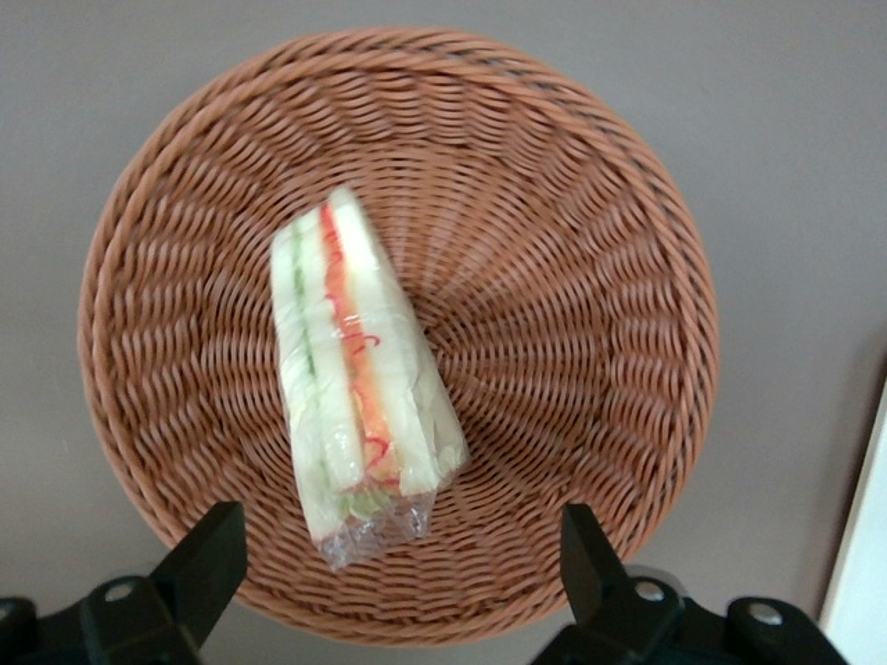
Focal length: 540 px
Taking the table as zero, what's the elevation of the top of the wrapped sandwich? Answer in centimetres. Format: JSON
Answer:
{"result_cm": 13.4}
